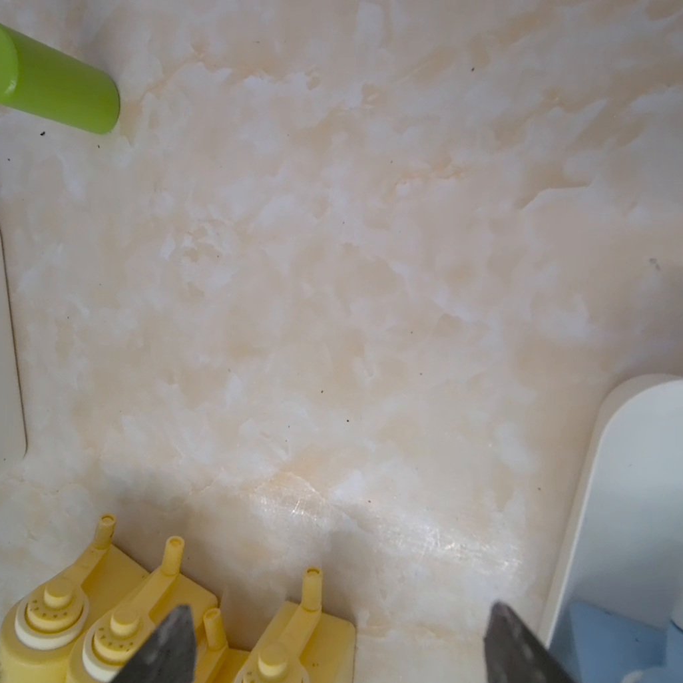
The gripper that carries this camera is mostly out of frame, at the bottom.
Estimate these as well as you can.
Query: Robot self-check: advance 10cm in gripper direction; still short of the green cylinder at (28,76)? Reply YES or NO.
Result: YES.
Query: Distance of the yellow sharpener at (45,622) from the gripper fingertips?
Result: Around 22.2cm.
Query: How far sideways must you move the gripper to be aligned with the green cylinder at (28,76)?
Result: Left: 13.8cm.
Query: how far up or down should you move the gripper, in its own frame, to line up on the green cylinder at (28,76)?
Result: Up: 11.3cm.
